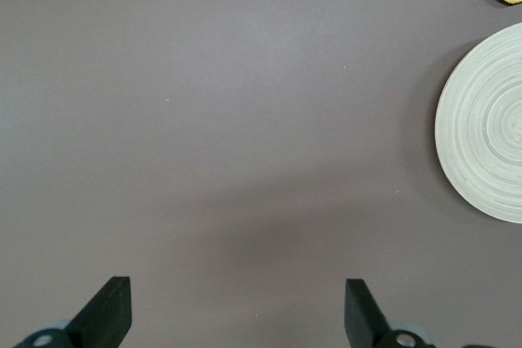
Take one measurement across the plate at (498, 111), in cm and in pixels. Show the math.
Actual size ≈ 27.7 cm
Edge pixels: (497, 33), (497, 218)
Size in pixels = 218 - 33 = 185 px
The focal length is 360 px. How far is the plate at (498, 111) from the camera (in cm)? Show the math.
Depth = focal length × actual size / size in pixels = 360 × 27.7 / 185 = 53.9 cm
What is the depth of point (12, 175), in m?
0.599
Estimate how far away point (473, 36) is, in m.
0.542
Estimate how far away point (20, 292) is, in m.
0.627
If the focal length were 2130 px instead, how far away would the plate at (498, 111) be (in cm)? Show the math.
Depth = focal length × actual size / size in pixels = 2130 × 27.7 / 185 = 318.9 cm
